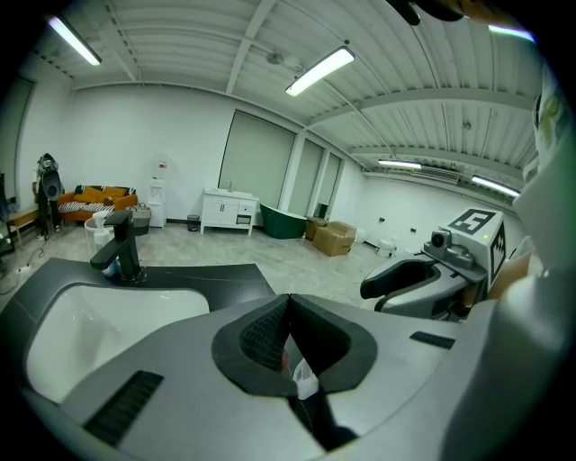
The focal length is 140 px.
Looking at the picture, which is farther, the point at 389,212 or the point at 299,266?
the point at 389,212

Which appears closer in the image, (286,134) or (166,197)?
(166,197)

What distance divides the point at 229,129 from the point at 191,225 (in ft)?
7.19

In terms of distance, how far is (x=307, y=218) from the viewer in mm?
3715

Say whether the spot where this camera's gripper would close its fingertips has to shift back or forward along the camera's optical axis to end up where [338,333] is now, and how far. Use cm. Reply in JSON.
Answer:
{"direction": "back", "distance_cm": 5.5}

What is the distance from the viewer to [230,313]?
70 mm

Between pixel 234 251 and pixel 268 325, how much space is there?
2.25m

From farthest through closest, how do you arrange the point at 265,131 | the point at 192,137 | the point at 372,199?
1. the point at 372,199
2. the point at 265,131
3. the point at 192,137

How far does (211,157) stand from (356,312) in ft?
10.72

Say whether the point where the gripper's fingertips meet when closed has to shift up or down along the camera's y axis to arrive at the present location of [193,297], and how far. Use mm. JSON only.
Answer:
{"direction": "down", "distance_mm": 133}

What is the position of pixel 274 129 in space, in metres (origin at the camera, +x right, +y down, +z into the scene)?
(-0.361, -2.516, 2.945)

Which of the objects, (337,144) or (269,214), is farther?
(337,144)

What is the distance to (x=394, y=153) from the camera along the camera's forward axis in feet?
8.99

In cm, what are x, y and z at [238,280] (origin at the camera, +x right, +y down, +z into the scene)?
(-16.2, 16.7, 41.4)

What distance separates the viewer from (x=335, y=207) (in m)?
4.62

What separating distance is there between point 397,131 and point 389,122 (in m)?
0.36

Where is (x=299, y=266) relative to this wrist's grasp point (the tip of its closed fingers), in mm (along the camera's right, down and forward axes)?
(172, 559, 2103)

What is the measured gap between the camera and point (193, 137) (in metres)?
2.09

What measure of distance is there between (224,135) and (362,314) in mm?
3404

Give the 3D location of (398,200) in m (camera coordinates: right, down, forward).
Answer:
(3.741, -0.993, 3.845)

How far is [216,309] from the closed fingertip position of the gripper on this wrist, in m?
0.29

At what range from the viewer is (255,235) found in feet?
9.99

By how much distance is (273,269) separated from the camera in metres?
1.94

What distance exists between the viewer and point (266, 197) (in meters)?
3.50

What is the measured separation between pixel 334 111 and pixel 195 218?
3.62m

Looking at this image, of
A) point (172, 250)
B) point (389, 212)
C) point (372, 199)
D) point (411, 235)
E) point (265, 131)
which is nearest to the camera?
point (172, 250)

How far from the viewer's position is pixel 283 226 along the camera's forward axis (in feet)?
10.27
